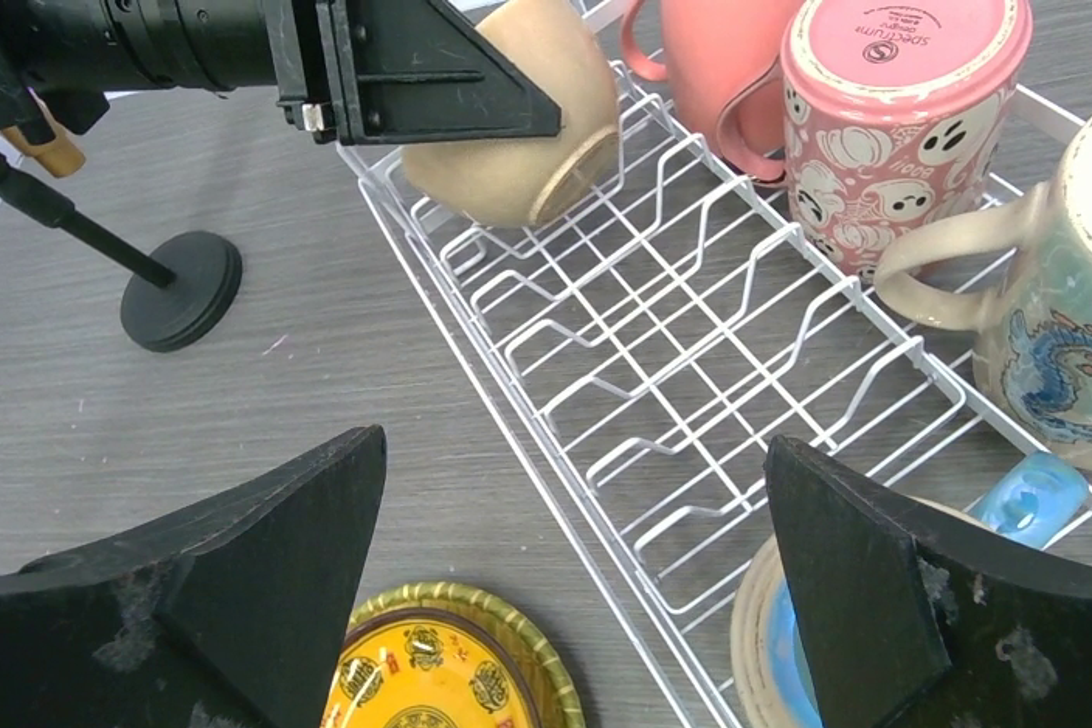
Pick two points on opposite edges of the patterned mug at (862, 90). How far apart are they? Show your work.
Physical span ~ 9.6 cm
Opposite edges: (784, 42), (987, 168)
Span in pixels = sqrt((987 - 784)**2 + (168 - 42)**2) = 239 px
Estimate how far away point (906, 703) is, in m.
0.09
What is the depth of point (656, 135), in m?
0.44
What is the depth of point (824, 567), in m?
0.11
